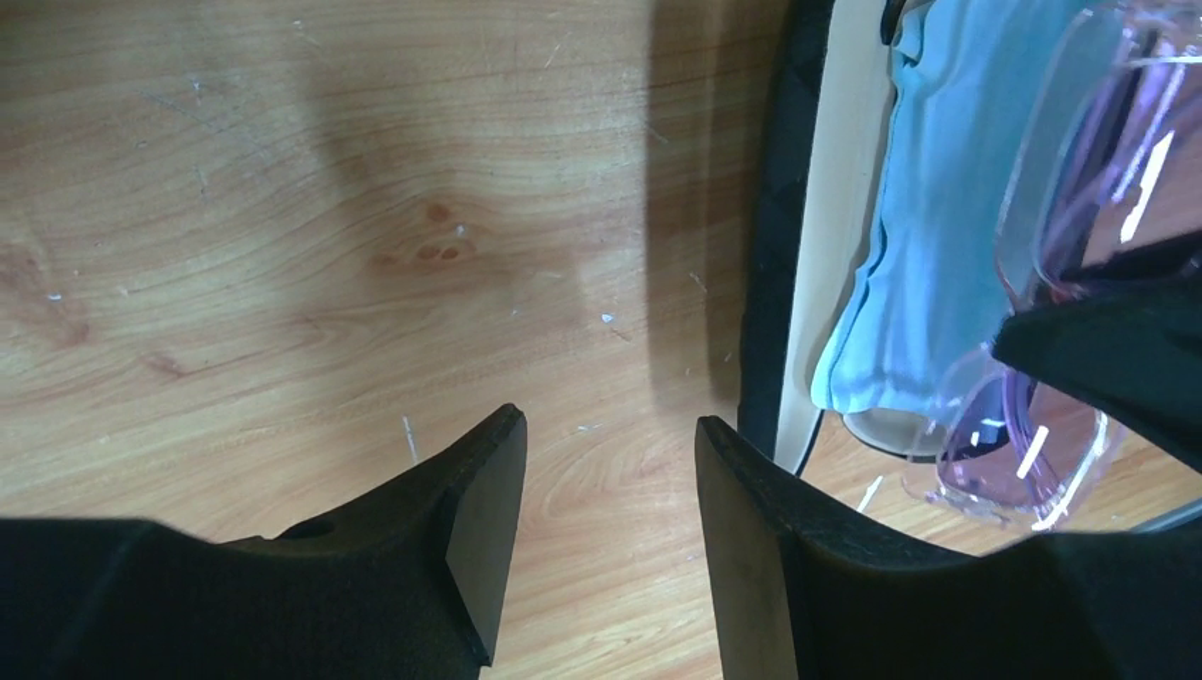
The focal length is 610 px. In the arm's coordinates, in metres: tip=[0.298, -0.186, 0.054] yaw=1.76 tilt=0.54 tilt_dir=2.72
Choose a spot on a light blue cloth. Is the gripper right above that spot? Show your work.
Light blue cloth: at (929, 308)
Going straight down, the gripper lands at: (564, 348)
Error right in the picture ≈ 0.112 m
Error up in the picture ≈ 0.011 m
Picture right, in the arm's axes = (cos(yaw), sin(yaw)) = (cos(1.76), sin(1.76)) = (-0.188, 0.982)
Picture up, in the arm's axes = (-sin(yaw), cos(yaw)) = (-0.982, -0.188)
Move = error right × picture right + error up × picture up = 0.112 × (-0.188, 0.982) + 0.011 × (-0.982, -0.188) = (-0.032, 0.108) m
Target = tip + move = (0.298, -0.186) + (-0.032, 0.108) = (0.266, -0.078) m
Length of the move = √((-0.032)² + 0.108²) = 0.113 m
Lined up (within 0.02 m)? 0.113 ≥ 0.02, so no
